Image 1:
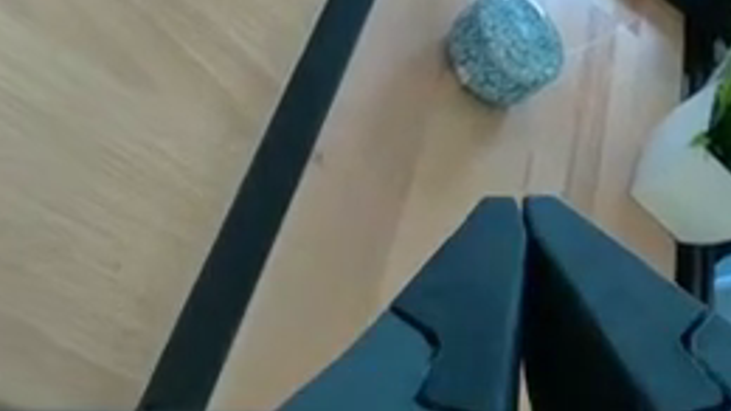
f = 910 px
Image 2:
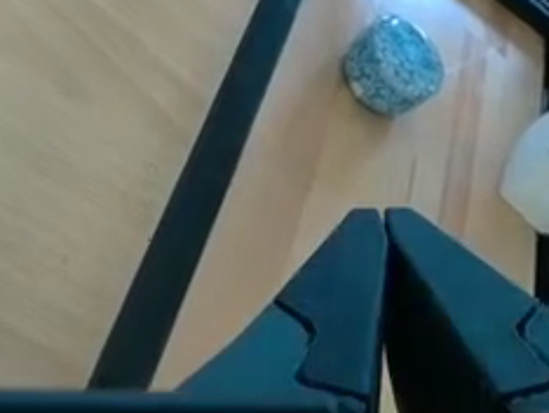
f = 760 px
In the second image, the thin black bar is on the left.
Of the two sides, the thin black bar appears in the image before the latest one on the left.
